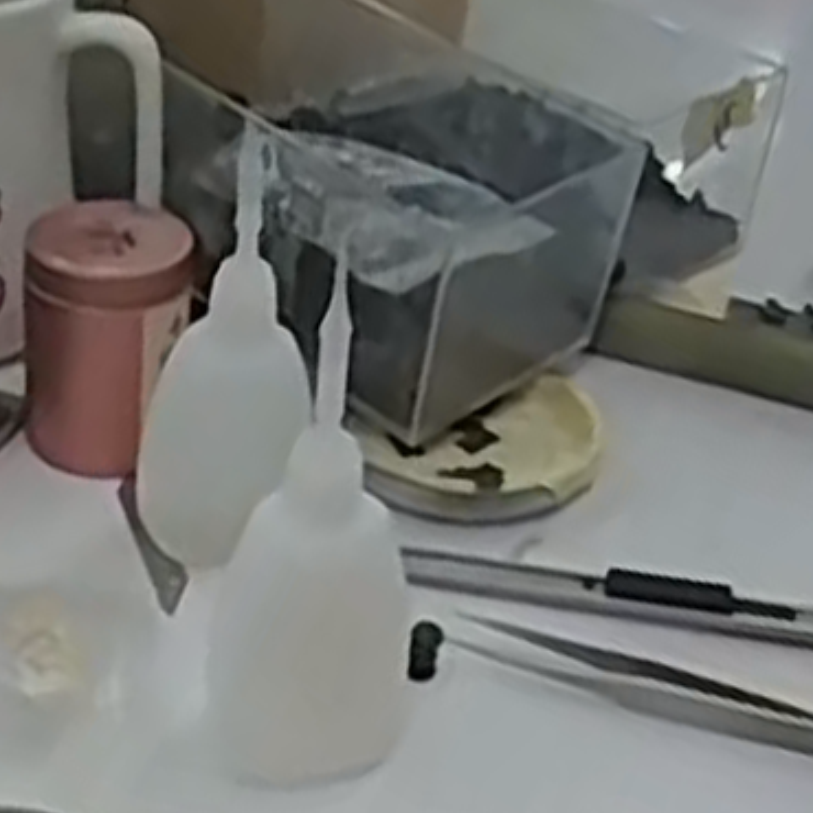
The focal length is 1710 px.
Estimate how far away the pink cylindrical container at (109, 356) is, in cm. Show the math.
Endpoints: (109, 199), (109, 479)
Actual span ≈ 7.7 cm
Span in the image = 479 − 199 = 280 px
Distance = focal length × actual span / span in the image = 1710 × 7.7 / 280 = 47.0 cm
